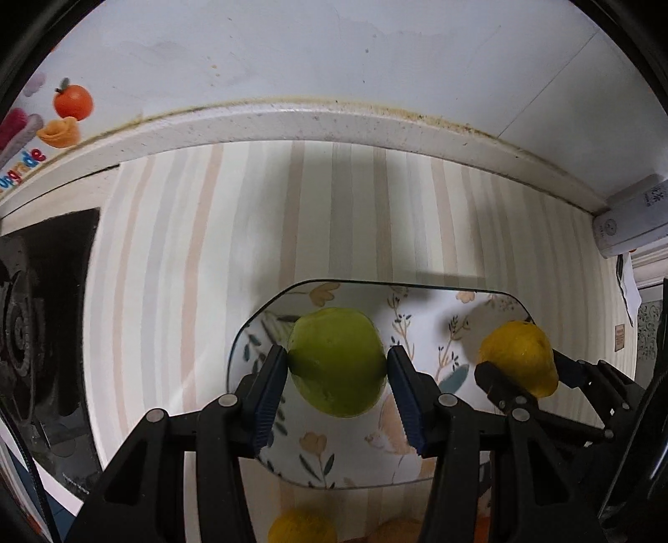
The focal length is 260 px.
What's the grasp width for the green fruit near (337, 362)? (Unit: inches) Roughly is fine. 2 inches
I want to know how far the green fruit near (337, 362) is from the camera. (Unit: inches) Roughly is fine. 4 inches
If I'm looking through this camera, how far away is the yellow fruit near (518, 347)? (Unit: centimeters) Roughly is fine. 13 centimeters
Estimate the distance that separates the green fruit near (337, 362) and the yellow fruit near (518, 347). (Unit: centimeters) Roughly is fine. 12 centimeters
